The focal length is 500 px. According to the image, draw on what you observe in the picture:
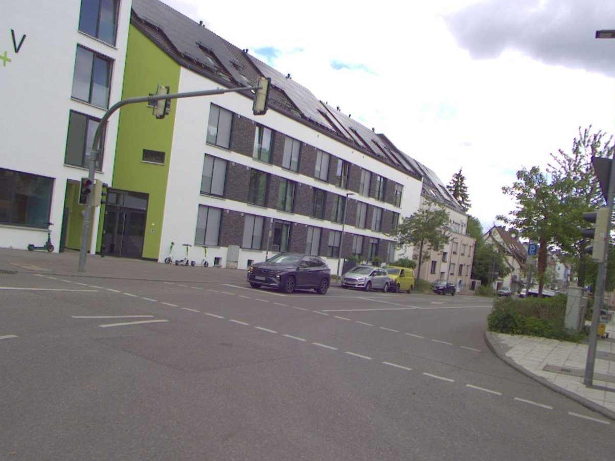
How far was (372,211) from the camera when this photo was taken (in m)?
48.4

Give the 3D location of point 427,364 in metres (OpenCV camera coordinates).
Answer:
(2.09, 2.25, 8.69)

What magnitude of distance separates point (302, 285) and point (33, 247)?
11.5 m

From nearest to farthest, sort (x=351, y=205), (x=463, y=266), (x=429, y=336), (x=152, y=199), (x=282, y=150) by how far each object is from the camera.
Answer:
(x=429, y=336), (x=152, y=199), (x=282, y=150), (x=351, y=205), (x=463, y=266)

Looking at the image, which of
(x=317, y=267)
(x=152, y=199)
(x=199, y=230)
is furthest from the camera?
(x=199, y=230)

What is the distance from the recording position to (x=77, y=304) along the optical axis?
9409mm

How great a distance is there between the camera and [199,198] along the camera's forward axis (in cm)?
2991

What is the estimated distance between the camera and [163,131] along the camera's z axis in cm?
2791

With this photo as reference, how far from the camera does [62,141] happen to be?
22.9 m

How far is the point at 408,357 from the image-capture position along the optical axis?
894cm

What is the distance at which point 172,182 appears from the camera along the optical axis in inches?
1109

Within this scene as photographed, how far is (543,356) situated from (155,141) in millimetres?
22779

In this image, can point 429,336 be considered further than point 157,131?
No

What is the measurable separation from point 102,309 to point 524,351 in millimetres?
9136

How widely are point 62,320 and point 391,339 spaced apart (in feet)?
21.7

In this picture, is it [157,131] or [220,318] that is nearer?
[220,318]

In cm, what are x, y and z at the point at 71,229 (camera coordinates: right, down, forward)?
(-1250, -2, 2699)

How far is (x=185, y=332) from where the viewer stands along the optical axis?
818cm

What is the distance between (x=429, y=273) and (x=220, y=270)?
35.1m

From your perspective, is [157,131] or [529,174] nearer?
[529,174]

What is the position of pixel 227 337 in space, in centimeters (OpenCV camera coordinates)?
(-133, 171, 833)

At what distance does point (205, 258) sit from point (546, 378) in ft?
74.8

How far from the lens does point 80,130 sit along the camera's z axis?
26.1 m
